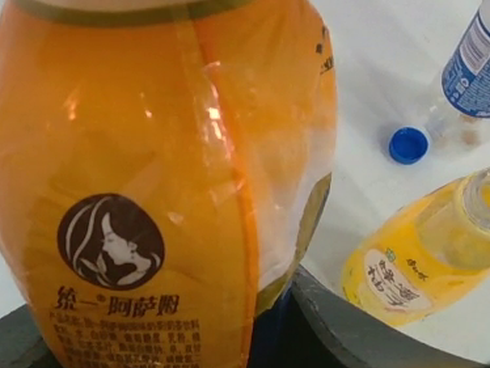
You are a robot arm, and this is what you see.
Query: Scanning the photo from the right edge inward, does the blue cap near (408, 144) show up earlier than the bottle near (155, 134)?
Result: yes
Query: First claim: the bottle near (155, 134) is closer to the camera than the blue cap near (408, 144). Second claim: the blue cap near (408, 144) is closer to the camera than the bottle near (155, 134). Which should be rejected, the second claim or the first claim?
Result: the second claim
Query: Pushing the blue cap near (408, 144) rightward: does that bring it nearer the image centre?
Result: no
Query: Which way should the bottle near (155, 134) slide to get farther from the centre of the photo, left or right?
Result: left
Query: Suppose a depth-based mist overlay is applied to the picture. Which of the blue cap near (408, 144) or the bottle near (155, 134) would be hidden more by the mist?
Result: the blue cap
